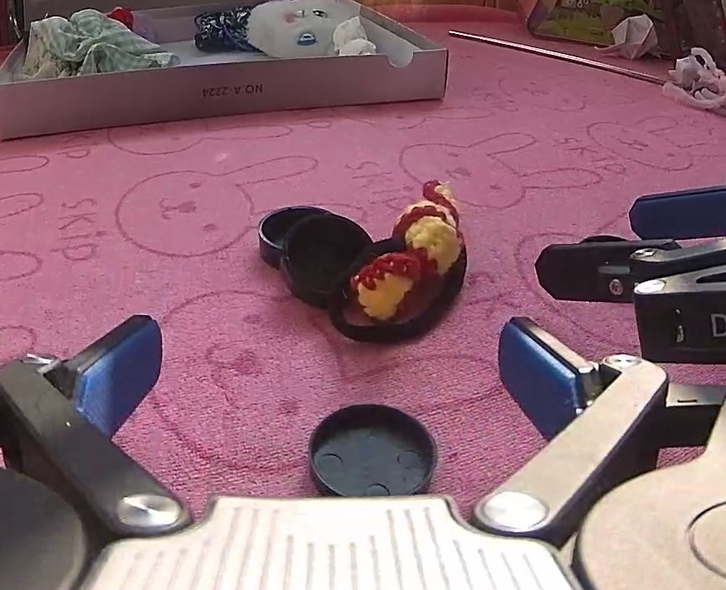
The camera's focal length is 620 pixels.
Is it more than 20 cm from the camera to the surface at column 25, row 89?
Yes.

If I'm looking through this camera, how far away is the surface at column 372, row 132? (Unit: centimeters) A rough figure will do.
35

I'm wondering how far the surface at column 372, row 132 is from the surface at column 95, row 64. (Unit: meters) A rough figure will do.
0.18

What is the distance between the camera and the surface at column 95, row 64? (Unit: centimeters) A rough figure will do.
34

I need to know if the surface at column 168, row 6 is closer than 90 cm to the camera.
Yes.

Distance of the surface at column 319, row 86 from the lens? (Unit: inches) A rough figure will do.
14

